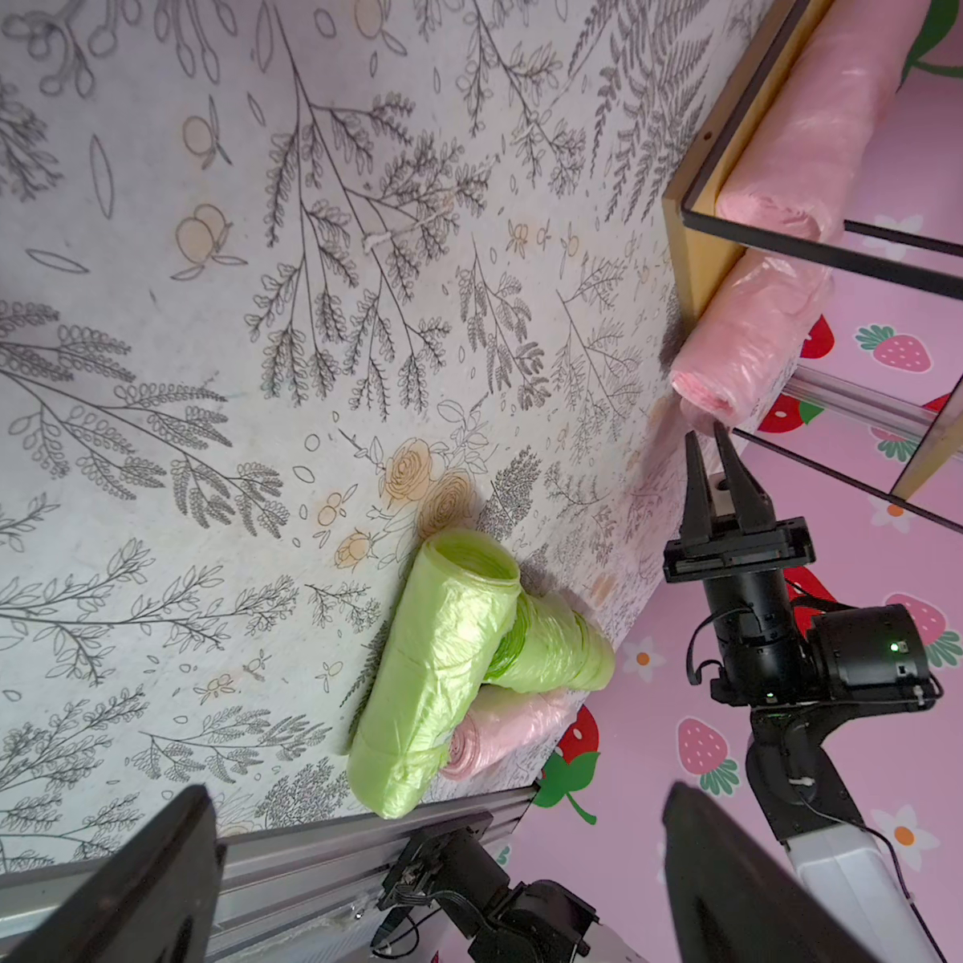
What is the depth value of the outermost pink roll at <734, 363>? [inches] The distance from the camera to the outermost pink roll at <734, 363> is 13.8 in.
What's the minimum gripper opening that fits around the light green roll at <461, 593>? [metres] The light green roll at <461, 593> is roughly 0.048 m across.
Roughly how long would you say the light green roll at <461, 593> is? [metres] At full length, the light green roll at <461, 593> measures close to 0.142 m.
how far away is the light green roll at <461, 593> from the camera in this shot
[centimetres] The light green roll at <461, 593> has a depth from the camera of 23.6 cm.
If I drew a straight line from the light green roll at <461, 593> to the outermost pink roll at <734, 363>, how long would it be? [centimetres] In the real scene, the light green roll at <461, 593> and the outermost pink roll at <734, 363> are separated by 24.6 cm, point to point.
